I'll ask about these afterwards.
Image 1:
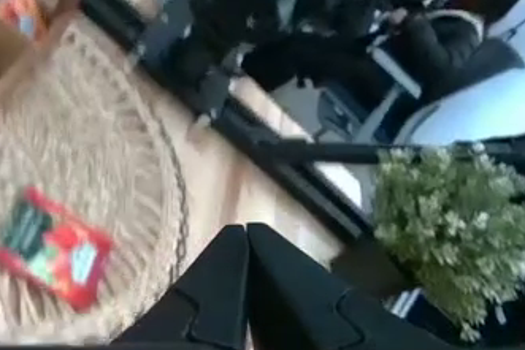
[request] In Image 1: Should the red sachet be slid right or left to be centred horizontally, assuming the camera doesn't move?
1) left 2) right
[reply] 2
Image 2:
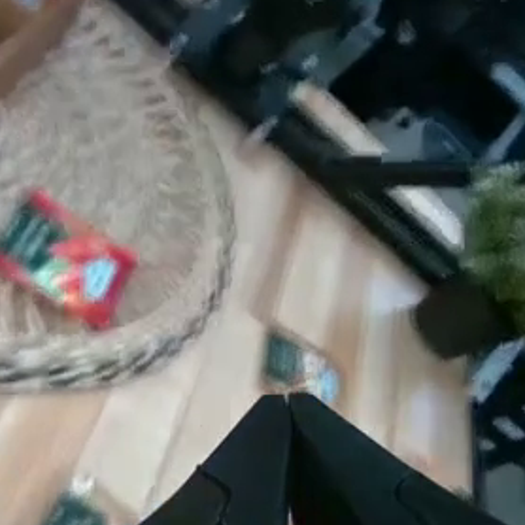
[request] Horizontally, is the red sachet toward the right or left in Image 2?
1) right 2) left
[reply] 2
